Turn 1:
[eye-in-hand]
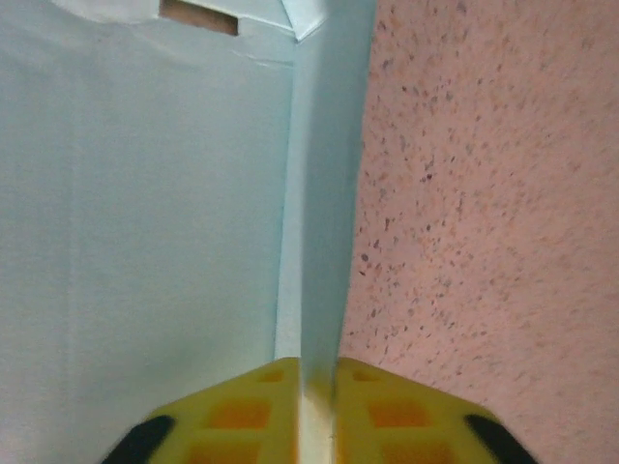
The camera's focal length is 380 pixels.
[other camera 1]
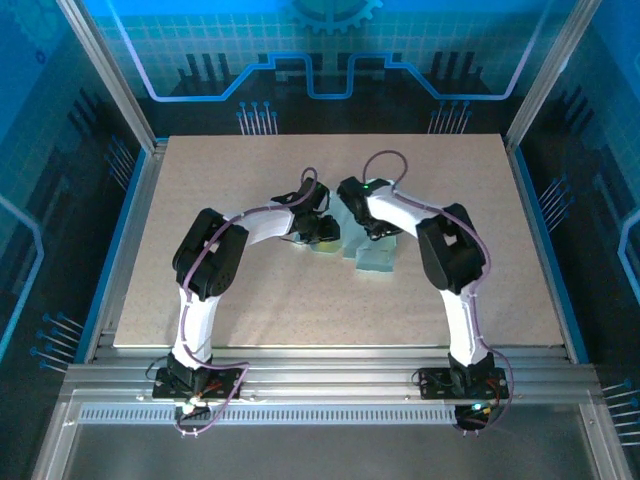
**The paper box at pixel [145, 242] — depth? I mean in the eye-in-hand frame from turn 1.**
The camera is 0.102 m from the paper box at pixel [145, 242].

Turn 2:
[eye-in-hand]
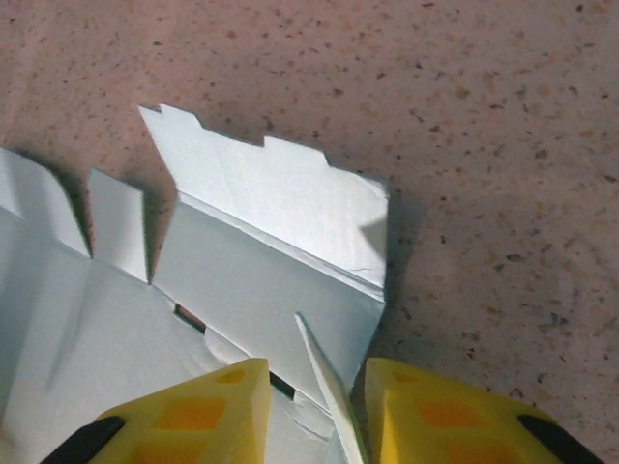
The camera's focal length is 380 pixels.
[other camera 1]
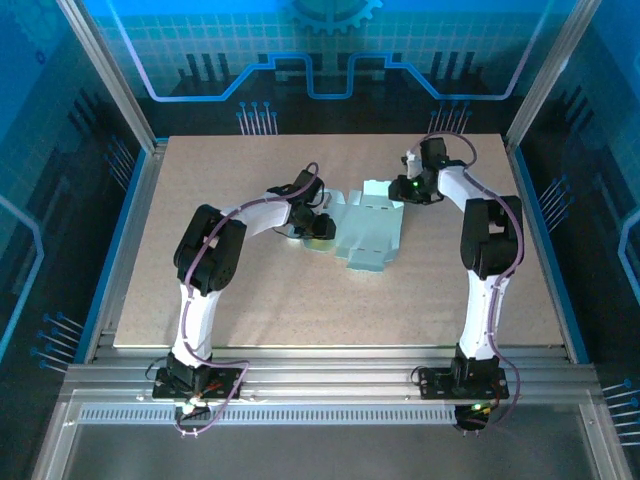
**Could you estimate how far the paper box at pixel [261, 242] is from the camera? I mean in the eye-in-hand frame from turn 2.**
It's roughly 0.145 m from the lens.

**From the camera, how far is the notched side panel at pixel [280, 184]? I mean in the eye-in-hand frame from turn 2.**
It's roughly 0.120 m from the lens.

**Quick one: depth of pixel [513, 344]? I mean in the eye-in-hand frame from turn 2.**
It's 0.111 m away.

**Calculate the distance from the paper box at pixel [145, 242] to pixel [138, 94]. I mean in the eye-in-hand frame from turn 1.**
About 0.039 m, straight-line.

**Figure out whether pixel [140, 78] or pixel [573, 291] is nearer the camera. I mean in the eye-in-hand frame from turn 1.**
pixel [140, 78]

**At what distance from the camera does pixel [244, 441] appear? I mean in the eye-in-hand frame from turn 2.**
0.066 m or so.

